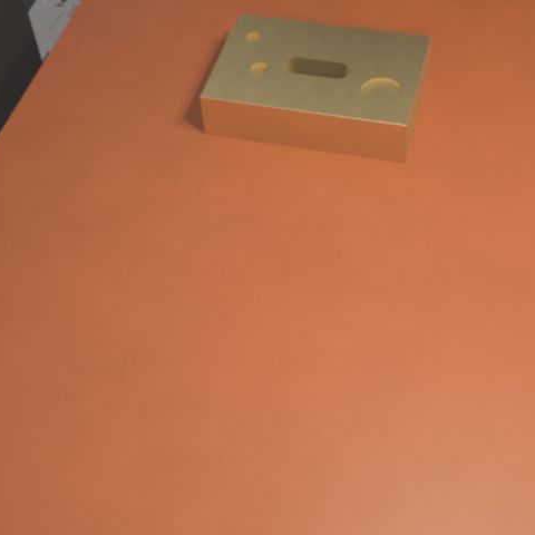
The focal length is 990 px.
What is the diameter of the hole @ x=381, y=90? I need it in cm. 3.9 cm
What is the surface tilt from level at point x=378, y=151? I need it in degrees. 90 degrees
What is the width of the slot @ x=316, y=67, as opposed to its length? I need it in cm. 2.4 cm
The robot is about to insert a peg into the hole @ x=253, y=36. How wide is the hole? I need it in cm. 1.6 cm
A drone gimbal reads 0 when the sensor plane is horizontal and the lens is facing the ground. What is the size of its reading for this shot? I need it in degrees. 40 degrees
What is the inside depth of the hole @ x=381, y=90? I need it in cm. 0.4 cm
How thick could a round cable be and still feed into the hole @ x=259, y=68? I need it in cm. 1.9 cm
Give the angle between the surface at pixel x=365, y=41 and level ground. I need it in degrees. 0 degrees
